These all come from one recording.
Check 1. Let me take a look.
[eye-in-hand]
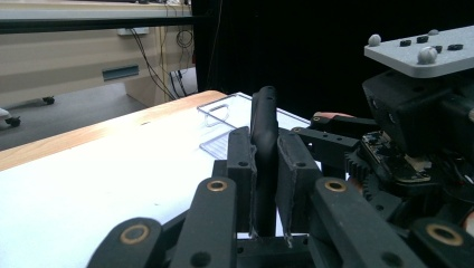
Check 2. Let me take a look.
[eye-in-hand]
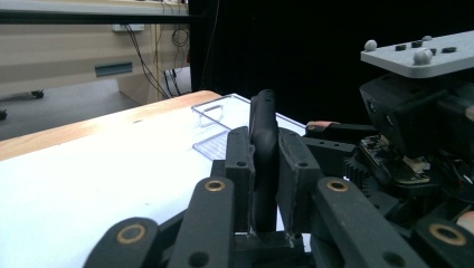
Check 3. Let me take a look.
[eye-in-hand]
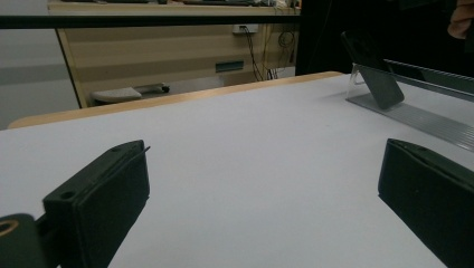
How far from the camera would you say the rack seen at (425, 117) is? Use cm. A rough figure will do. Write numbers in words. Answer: Thirty-seven centimetres.
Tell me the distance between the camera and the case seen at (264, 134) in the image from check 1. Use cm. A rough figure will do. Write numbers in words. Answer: Ten centimetres.
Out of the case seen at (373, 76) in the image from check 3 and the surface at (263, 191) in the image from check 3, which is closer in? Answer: The surface at (263, 191) in the image from check 3.
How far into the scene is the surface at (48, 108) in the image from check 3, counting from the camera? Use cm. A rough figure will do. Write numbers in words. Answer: One hundred twenty-two centimetres.
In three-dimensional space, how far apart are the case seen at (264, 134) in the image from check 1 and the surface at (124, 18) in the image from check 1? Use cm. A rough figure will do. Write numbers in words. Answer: One hundred seventeen centimetres.
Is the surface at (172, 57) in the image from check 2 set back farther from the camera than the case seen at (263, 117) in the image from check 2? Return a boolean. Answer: True
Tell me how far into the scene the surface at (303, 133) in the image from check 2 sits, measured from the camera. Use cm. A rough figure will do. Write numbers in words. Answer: Forty-nine centimetres.
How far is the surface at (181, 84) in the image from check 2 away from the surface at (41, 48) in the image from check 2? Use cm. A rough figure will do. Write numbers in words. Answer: Ninety-two centimetres.
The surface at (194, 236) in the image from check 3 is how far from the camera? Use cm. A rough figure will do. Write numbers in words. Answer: Twenty centimetres.
